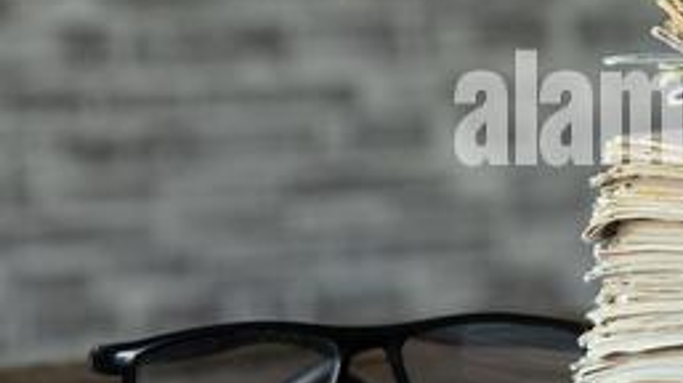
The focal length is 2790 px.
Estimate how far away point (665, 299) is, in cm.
65.7
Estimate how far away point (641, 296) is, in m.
0.658
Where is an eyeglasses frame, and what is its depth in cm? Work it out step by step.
Position in the image: (346, 355)
Endpoints: (97, 371), (580, 333)
Apparent span = √((580 − 97)² + (371 − 333)²) = 484 px
Actual span ≈ 12.8 cm
Distance from the camera = focal length × actual span / apparent span = 2790 × 12.8 / 484 = 73.8 cm
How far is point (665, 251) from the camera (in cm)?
65.6
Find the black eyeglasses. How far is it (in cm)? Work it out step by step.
Position in the image: (314, 373)
Endpoints: (97, 368), (570, 368)
Apparent span = 570 − 97 = 473 px
Actual span ≈ 13.4 cm
Distance from the camera = focal length × actual span / apparent span = 2790 × 13.4 / 473 = 79.0 cm
